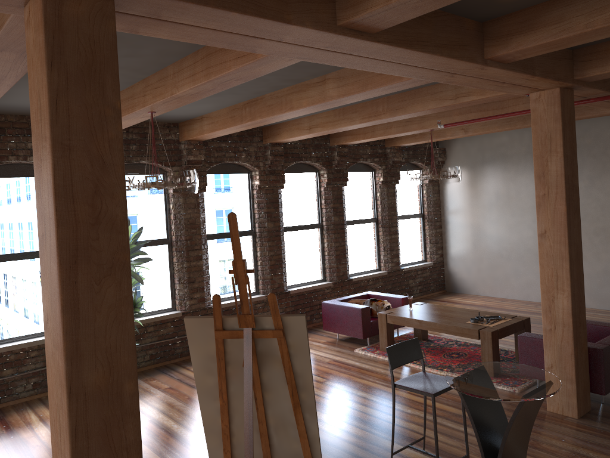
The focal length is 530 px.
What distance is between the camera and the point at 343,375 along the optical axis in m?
6.50

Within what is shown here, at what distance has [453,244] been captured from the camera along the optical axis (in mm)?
11350

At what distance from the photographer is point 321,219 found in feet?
31.3

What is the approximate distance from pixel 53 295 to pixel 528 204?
948 cm

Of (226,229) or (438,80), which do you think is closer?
(438,80)

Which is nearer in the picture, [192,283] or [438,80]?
[438,80]

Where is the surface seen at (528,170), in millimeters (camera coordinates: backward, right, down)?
(-9984, 4221, -649)

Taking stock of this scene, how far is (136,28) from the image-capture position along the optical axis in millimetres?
2632

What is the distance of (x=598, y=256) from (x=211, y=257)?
259 inches

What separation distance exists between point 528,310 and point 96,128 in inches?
350

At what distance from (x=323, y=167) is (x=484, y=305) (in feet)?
13.2

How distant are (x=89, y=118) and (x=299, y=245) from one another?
282 inches

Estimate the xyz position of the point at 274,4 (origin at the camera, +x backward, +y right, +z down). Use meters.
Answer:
(-2.63, -0.15, -1.00)

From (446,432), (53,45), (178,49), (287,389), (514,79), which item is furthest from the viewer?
(446,432)

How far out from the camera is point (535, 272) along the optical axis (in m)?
9.97

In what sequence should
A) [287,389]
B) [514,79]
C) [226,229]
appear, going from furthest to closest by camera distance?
[226,229] → [514,79] → [287,389]

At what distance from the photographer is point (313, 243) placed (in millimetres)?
9404

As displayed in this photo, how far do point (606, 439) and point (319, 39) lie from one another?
413 cm

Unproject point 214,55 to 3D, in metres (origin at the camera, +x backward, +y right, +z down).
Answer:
(-3.90, -0.67, -1.10)

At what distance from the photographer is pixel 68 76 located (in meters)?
2.12

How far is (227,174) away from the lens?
329 inches

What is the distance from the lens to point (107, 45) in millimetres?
2218

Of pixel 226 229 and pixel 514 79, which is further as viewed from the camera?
pixel 226 229
